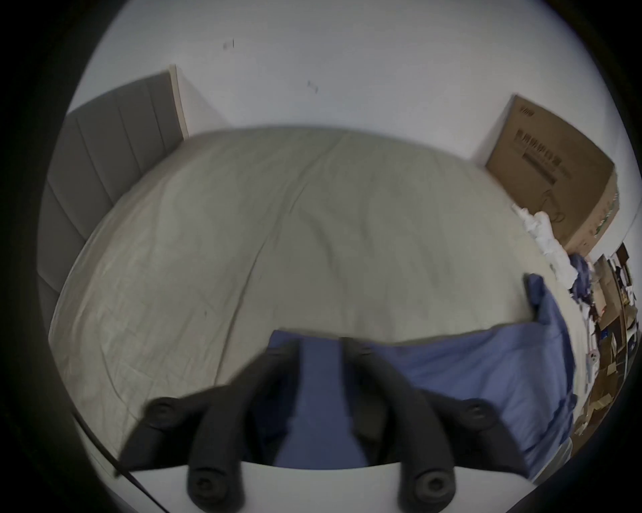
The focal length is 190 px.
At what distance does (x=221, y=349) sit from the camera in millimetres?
162

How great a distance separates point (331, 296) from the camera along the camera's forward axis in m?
0.210

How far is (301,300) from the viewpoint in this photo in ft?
0.670

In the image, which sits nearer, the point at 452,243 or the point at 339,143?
the point at 452,243

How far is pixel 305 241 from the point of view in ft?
0.839

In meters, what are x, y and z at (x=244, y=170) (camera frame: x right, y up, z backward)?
(-0.171, 0.194, -0.373)

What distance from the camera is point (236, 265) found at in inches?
8.84

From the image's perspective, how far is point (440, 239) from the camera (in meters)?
0.284

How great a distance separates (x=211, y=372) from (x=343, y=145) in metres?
0.602

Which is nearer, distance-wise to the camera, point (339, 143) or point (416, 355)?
point (416, 355)

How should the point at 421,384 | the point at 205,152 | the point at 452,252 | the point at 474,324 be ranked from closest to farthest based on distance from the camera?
1. the point at 421,384
2. the point at 474,324
3. the point at 452,252
4. the point at 205,152

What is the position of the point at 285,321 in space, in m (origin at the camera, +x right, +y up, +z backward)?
(-0.038, -0.067, -0.188)

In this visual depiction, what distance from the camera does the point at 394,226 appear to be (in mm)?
290

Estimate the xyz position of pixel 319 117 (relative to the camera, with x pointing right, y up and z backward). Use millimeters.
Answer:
(-9, 554, -621)

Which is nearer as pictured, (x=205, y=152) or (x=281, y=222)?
(x=281, y=222)

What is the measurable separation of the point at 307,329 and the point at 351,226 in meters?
0.166

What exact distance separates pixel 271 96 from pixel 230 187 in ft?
1.733

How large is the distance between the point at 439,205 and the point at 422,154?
33.7 cm

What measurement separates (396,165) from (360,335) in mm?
449

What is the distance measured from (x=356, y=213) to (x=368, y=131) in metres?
0.588

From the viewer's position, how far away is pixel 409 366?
160mm

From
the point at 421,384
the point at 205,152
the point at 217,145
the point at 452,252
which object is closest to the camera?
the point at 421,384

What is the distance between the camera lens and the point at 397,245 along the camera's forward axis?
266 mm
